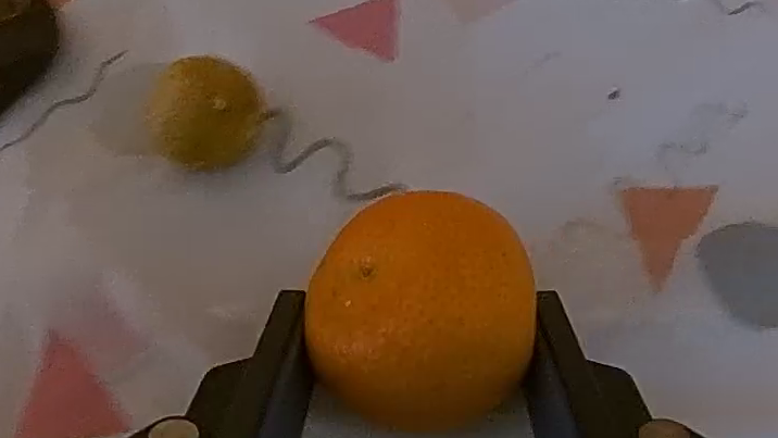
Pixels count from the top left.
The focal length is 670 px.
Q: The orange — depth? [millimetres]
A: Roughly 97 mm
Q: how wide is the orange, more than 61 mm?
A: No
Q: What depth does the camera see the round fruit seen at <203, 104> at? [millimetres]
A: Roughly 140 mm
